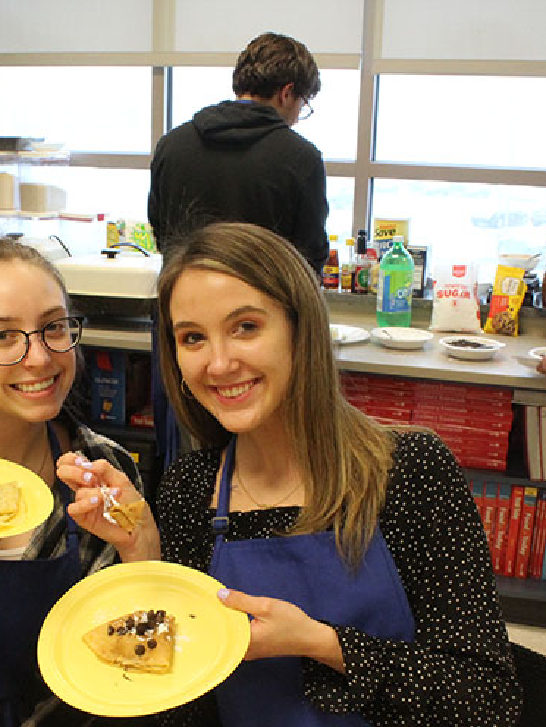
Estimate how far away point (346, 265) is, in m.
3.594
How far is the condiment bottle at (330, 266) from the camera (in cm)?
360.5
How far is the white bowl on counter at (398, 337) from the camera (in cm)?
307.6
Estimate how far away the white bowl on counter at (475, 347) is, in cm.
295.5
